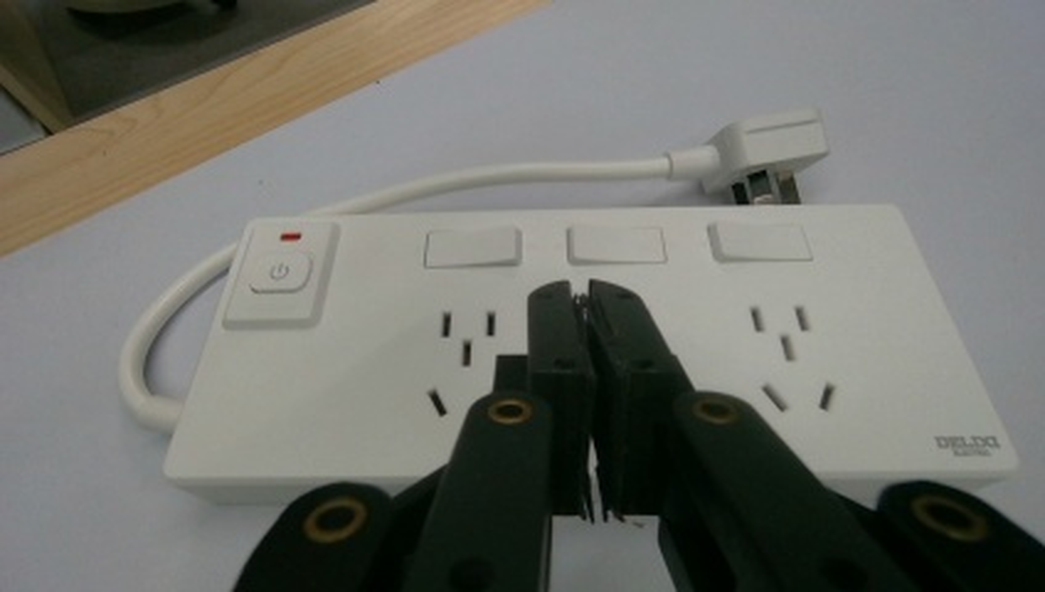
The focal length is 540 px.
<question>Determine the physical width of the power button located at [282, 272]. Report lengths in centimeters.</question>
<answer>1.8</answer>
